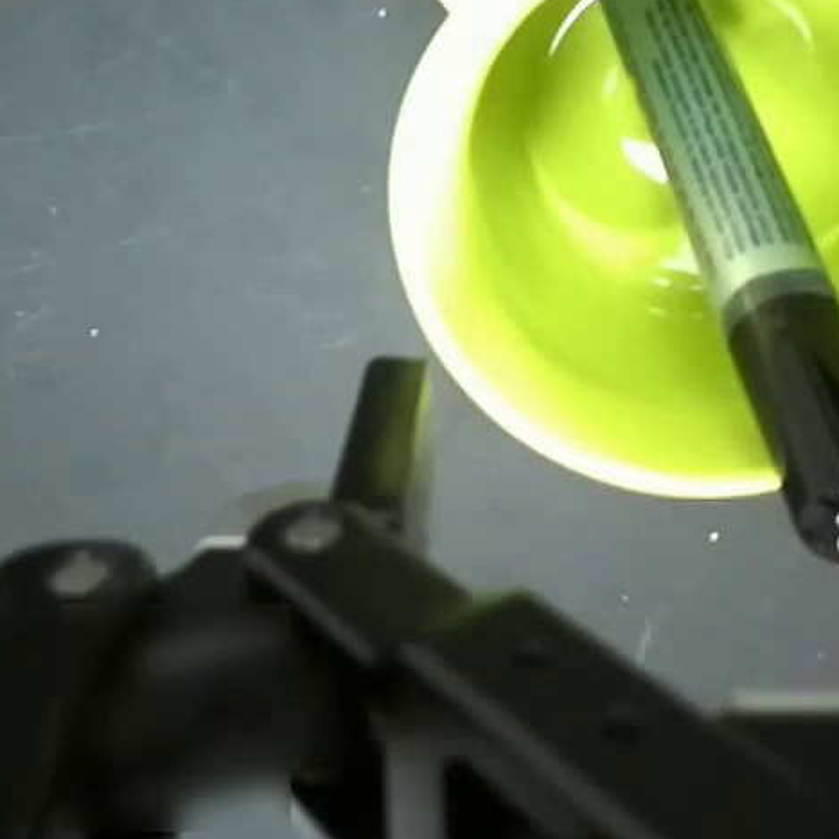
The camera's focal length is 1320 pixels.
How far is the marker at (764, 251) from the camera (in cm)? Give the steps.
True span ≈ 1.6 cm
Edge pixels: (704, 276), (811, 233)
Span in the image = √((811 − 704)² + (276 − 233)²) = 115 px
Distance = focal length × true span / span in the image = 1320 × 1.6 / 115 = 18.4 cm
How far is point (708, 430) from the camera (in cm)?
20.9
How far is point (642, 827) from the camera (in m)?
0.074
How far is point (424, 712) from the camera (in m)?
0.091
